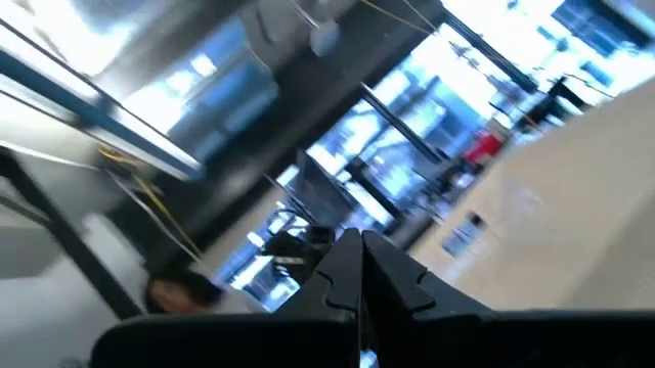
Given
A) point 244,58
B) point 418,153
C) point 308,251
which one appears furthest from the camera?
point 418,153

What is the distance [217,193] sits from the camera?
12.965ft

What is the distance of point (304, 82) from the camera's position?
155.98 inches

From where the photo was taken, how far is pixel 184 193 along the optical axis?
12.936 feet

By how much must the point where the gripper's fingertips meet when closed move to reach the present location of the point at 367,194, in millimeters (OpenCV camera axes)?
(156, 28, 1559)

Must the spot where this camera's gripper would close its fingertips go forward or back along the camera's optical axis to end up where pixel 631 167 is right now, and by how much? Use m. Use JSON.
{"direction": "forward", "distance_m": 0.260}

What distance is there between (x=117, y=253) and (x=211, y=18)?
2639 mm

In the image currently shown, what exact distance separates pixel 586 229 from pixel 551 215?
53 millimetres

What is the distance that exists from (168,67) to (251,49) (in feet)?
3.362

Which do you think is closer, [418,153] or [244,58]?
[244,58]

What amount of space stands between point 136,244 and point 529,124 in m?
4.240

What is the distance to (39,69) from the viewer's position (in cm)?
136.0

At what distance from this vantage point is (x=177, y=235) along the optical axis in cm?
388.2

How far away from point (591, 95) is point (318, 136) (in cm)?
271.5

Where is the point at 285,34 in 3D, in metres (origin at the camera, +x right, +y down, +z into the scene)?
(-0.533, -1.626, 3.554)

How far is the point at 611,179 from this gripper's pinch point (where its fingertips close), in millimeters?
438

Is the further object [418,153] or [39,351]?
[418,153]

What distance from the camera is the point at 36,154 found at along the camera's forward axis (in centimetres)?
261.7

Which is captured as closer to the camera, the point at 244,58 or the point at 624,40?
the point at 244,58

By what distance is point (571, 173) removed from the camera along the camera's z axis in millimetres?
444

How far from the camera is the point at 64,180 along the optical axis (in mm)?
2959

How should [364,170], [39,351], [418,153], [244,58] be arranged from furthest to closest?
1. [418,153]
2. [244,58]
3. [39,351]
4. [364,170]

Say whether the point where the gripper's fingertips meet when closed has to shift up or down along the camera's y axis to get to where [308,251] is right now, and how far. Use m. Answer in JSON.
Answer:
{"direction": "down", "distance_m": 0.099}

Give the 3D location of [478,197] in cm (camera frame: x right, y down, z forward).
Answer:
(22.4, 1.9, 51.6)

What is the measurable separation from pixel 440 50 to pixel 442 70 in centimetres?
24.7

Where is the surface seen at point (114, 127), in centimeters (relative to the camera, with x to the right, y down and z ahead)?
(-125.9, -33.2, 187.9)

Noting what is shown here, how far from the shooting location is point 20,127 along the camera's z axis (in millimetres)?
2332
